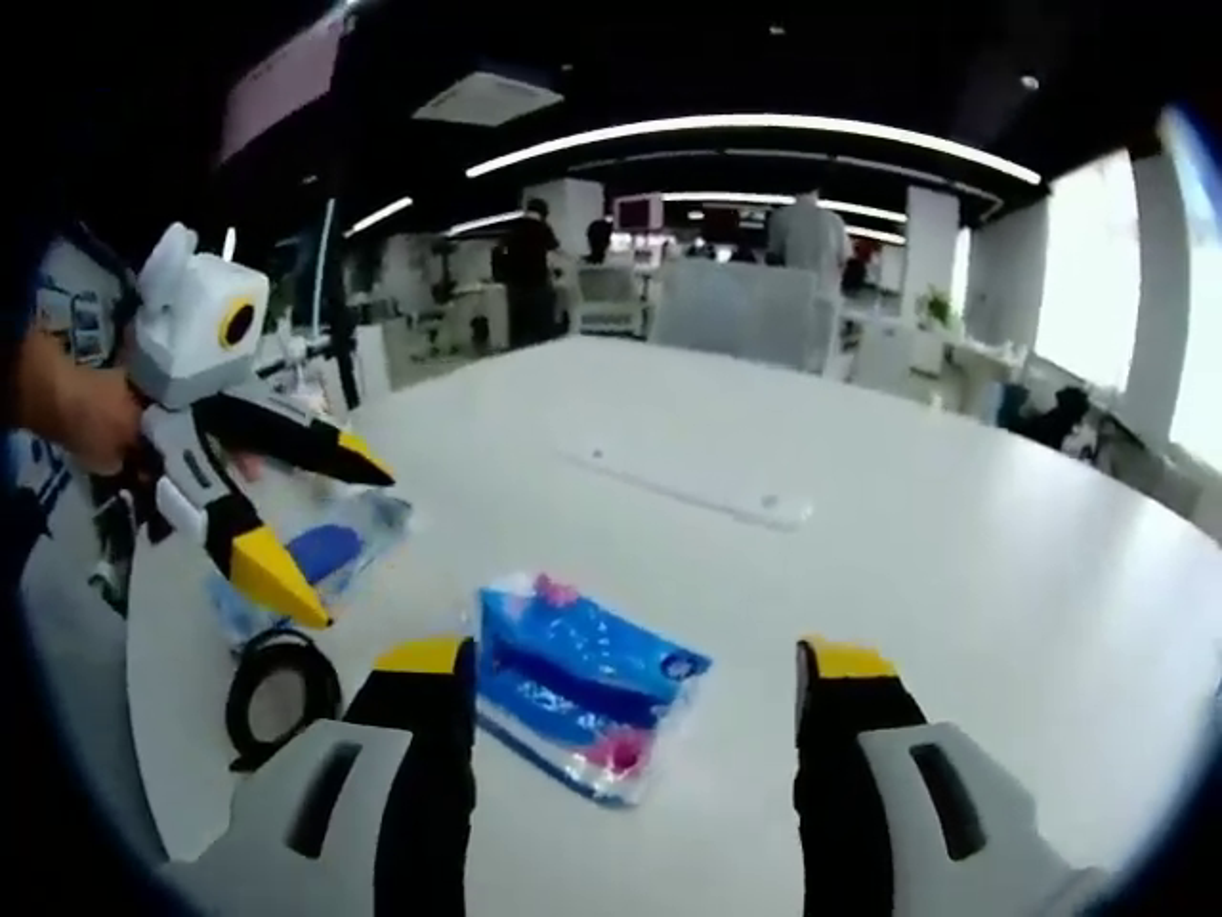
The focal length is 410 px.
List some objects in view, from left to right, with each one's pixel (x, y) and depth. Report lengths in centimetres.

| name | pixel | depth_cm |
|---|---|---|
| clear blue plastic package | [354, 530] | 31.1 |
| clear blue plastic package | [583, 692] | 18.8 |
| office chair | [606, 300] | 277.2 |
| white plastic strip | [760, 507] | 37.5 |
| green potted plant | [936, 304] | 231.5 |

